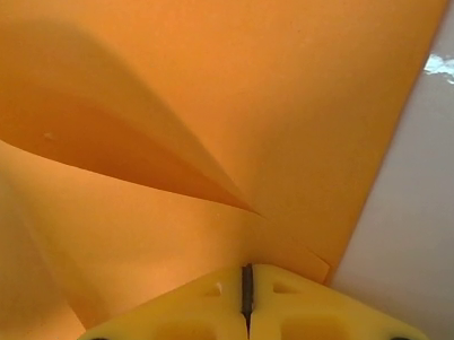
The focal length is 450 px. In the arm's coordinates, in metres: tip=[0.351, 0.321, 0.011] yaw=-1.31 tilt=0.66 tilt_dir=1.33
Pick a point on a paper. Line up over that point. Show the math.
Paper: pixel (251, 20)
Spot straight below the gripper: (255, 286)
Error right in the picture: about 0.002 m
Error up in the picture: about 0.054 m
Picture right, in the arm's axes = (cos(yaw), sin(yaw)) = (cos(-1.31), sin(-1.31)) = (0.258, -0.966)
Picture up, in the arm's axes = (-sin(yaw), cos(yaw)) = (0.966, 0.258)
Move = error right * picture right + error up * picture up = 0.002 * (0.258, -0.966) + 0.054 * (0.966, 0.258) = (0.053, 0.012) m
Goal = tip + move = (0.351, 0.321) + (0.053, 0.012) = (0.404, 0.333) m
Distance to move = sqrt(0.053^2 + 0.012^2) = 0.054 m
Lined up already (within 0.02 m)? 0.054 >= 0.02, so no
